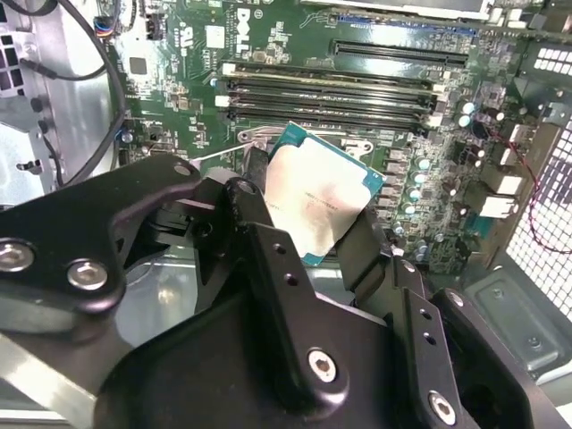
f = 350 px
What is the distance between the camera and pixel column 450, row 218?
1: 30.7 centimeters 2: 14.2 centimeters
1: 30.7 centimeters
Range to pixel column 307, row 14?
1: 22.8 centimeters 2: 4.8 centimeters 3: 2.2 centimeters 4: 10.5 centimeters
1: 22.8 centimeters
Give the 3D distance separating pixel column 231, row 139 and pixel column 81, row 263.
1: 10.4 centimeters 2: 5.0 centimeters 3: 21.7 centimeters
3: 21.7 centimeters
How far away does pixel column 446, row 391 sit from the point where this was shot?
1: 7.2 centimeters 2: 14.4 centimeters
1: 7.2 centimeters
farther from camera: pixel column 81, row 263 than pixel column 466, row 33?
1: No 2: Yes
1: No
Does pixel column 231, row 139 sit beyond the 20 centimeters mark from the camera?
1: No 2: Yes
2: Yes
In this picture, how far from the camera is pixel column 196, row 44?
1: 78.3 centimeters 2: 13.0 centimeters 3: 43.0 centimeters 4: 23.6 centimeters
4: 23.6 centimeters
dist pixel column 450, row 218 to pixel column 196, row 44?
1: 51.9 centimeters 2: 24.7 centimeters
2: 24.7 centimeters
